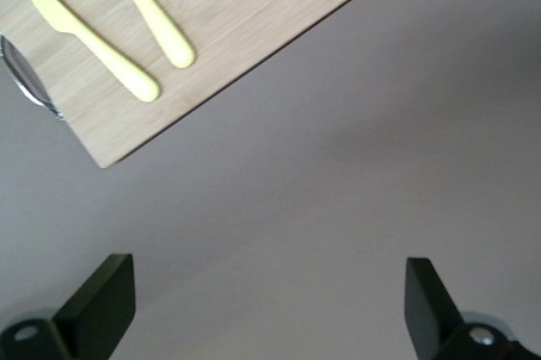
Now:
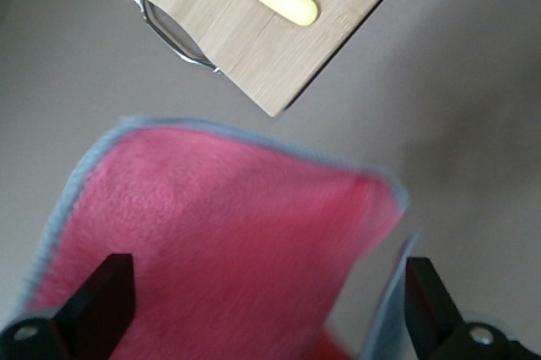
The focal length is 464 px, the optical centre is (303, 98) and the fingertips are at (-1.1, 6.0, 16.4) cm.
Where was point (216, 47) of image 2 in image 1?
[64, 97]
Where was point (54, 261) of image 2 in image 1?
out of view
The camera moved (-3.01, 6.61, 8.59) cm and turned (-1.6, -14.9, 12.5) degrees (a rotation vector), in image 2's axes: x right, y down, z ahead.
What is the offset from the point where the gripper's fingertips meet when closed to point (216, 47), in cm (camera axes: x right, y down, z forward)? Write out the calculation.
Same point in image 1: (64, 97)
Lens distortion: small
Without the rotation = (64, 97) rotated by (1.6, 14.9, -12.5) degrees = (204, 119)
Parallax in y = 119 − 47 = 72 px
Pixels from centre = 119 − 98 = 21 px
Depth = (focal length × move down − pixels from centre × move ahead) / parallax = (464 × 6.61 − 21 × 8.59) / 72 = (3067.04 − 180.39) / 72 = 2886.65 / 72 = 40.1 cm
Right of the camera = (x − centre x) × depth / focal length = (216 − 303) × 40.1 / 464 = -7.5 cm
Down from the camera = (y − centre y) × depth / focal length = (47 − 98) × 40.1 / 464 = -4.4 cm
Offset = (right, down, depth) − fingertips = (-7.5, -4.4, 40.1) − (-1.1, 6.0, 16.4) = (-6.4, -10.4, 23.7) cm
Would closing now pinch that exact spot? no
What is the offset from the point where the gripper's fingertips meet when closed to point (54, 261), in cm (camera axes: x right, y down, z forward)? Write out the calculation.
Same point in image 1: out of view, so can't triangulate
Depth by eye ≈ 16.4 cm
Right of the camera ≈ -8.9 cm
Down from the camera ≈ 5.9 cm
Offset = (right, down, depth) − fingertips = (-8.9, 5.9, 16.4) − (-1.1, 6.0, 16.4) = (-7.8, -0.1, 0.0) cm
Would closing now pinch that exact spot? no
